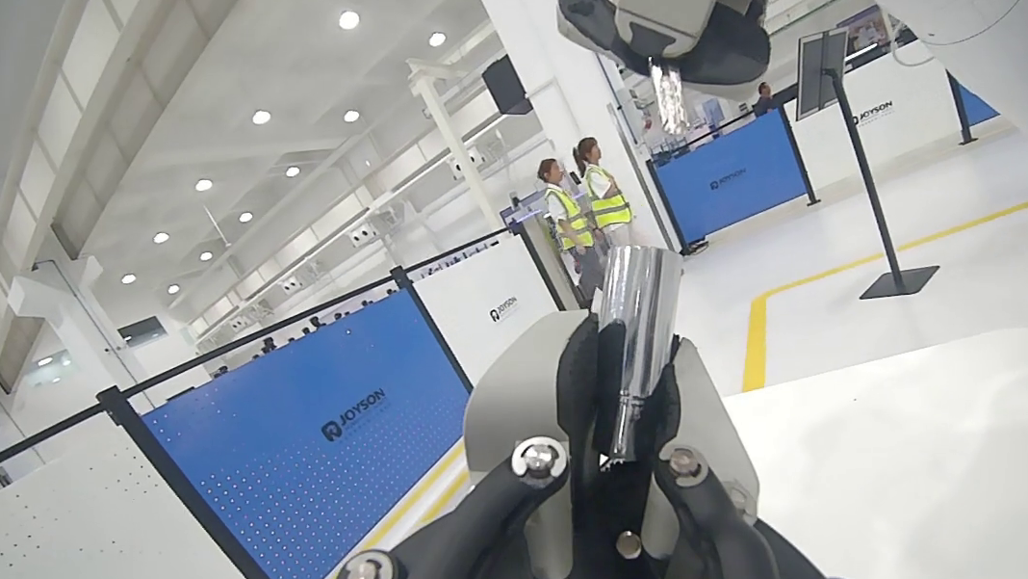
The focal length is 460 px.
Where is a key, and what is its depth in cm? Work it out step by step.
Pixel: (674, 103)
Edges: (663, 64), (678, 134)
Size in the image = sqrt((678 - 663)^2 + (134 - 64)^2) = 72 px
True size: about 1.7 cm
Distance from the camera = focal length * true size / size in the image = 460 * 1.7 / 72 = 10.9 cm
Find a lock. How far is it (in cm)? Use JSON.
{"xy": [638, 316], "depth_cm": 11.4}
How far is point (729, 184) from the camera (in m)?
4.961
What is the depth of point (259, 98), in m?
4.547
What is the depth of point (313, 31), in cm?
423.5
